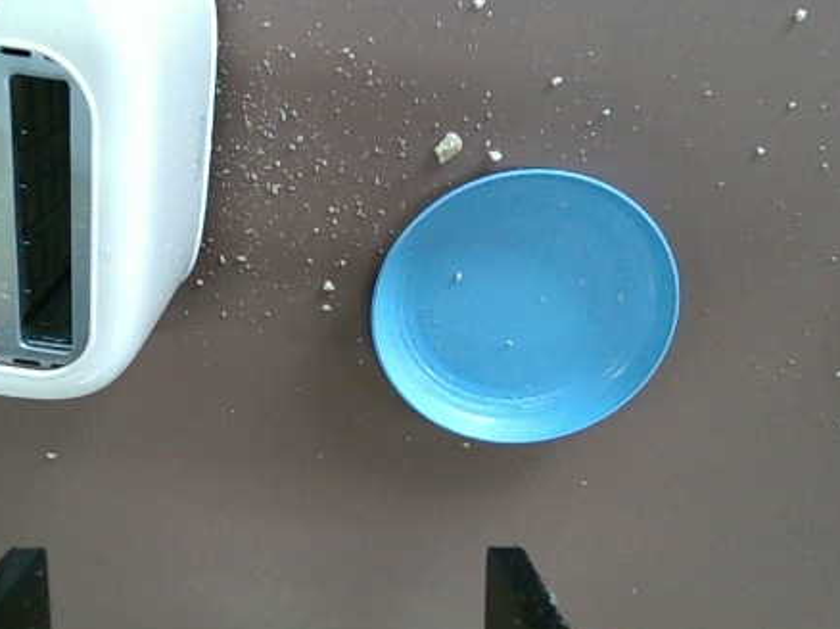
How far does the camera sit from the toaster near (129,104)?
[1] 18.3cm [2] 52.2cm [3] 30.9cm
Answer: 3
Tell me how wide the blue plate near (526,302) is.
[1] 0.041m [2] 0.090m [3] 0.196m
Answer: 3
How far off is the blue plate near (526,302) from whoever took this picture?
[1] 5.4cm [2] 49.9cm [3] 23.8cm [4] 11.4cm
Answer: 2
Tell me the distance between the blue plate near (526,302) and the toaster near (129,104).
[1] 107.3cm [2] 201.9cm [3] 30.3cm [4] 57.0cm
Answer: 3
